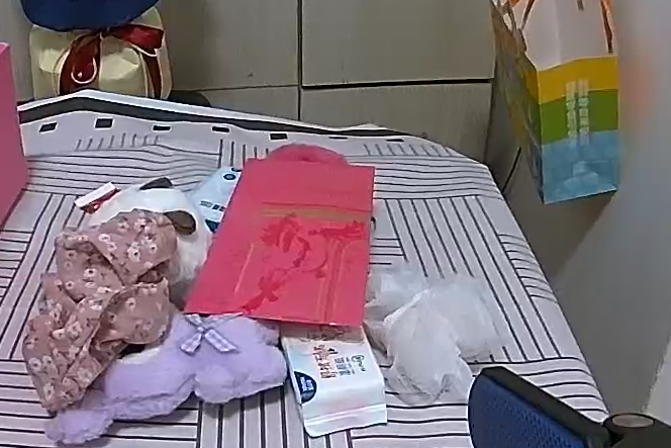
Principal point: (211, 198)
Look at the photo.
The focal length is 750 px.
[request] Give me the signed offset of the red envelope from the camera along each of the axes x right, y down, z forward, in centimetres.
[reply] (3.6, 2.7, 42.3)
